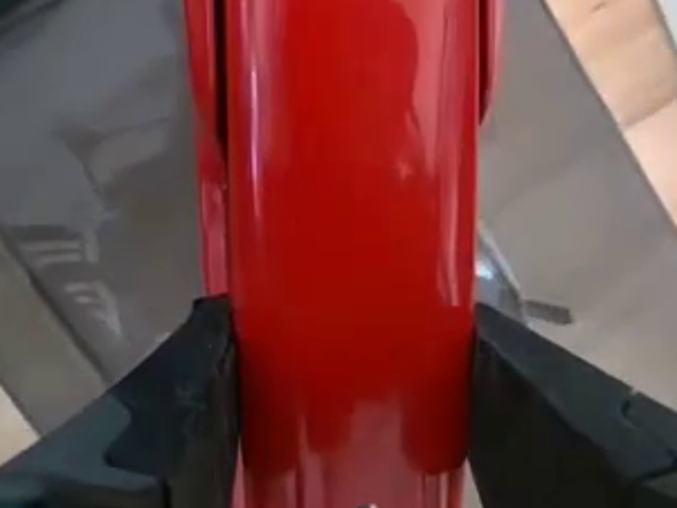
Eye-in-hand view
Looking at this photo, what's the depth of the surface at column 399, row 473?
9.5 centimeters.
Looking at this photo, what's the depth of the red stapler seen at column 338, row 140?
8.4 centimeters.
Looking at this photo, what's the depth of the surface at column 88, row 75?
20.1 centimeters.
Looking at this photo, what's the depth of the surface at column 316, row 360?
9.0 centimeters.
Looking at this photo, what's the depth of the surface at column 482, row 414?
9.4 centimeters.
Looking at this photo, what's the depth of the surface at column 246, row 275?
8.9 centimeters.
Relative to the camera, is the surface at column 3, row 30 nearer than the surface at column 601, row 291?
Yes.
